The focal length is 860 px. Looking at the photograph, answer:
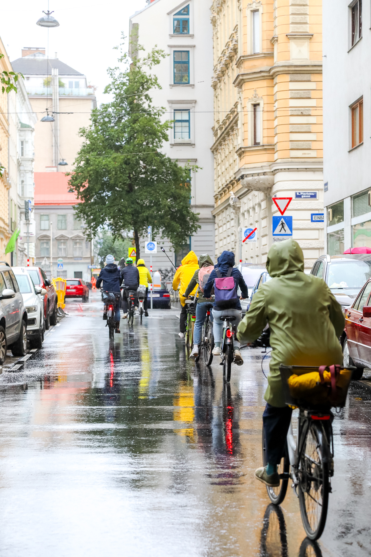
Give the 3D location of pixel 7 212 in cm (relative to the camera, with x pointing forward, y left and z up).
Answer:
(6341, 1313, 491)

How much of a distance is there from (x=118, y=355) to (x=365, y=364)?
604cm

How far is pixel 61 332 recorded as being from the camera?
2369cm

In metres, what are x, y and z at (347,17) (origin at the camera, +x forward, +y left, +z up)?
(25.95, -4.89, 7.88)

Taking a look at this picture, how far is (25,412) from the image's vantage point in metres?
9.54

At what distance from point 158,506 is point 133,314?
20.4 m

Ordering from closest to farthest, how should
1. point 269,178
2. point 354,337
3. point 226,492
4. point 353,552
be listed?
point 353,552 < point 226,492 < point 354,337 < point 269,178

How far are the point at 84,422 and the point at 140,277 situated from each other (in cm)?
1851

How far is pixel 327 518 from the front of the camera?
518 centimetres

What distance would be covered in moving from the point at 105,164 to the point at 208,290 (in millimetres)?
37435

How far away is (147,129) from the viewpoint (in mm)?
50094

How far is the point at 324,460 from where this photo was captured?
4.55 meters

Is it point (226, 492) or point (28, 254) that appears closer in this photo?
point (226, 492)

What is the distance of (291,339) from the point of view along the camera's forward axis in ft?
16.1

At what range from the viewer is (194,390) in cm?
1127

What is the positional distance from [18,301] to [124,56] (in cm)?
3674

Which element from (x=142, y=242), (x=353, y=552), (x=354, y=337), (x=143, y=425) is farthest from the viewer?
(x=142, y=242)

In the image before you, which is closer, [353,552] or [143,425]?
[353,552]

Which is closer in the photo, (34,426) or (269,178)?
(34,426)

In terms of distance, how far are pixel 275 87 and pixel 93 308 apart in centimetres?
1531

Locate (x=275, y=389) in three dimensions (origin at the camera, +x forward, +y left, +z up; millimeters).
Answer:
(5020, -526, -651)

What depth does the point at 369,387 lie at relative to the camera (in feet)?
38.5

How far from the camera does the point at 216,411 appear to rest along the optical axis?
946 centimetres
